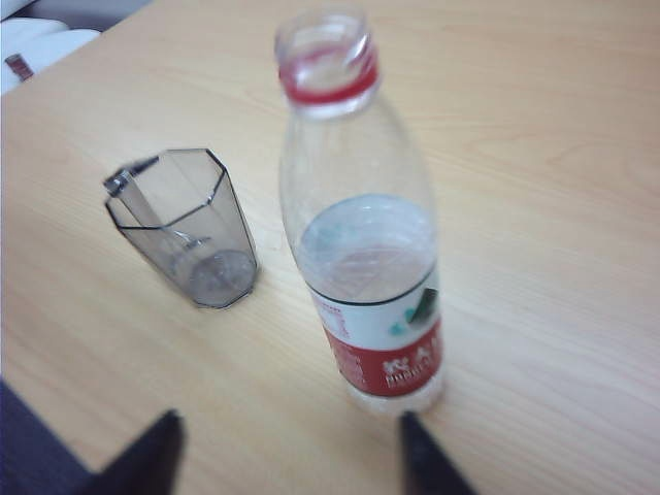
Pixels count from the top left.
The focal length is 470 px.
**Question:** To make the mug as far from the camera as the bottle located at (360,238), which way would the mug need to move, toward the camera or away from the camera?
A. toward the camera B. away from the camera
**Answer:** A. toward the camera

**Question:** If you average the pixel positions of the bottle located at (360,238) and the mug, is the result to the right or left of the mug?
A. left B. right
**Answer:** B. right

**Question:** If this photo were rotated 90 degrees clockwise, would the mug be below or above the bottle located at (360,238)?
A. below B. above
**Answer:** B. above

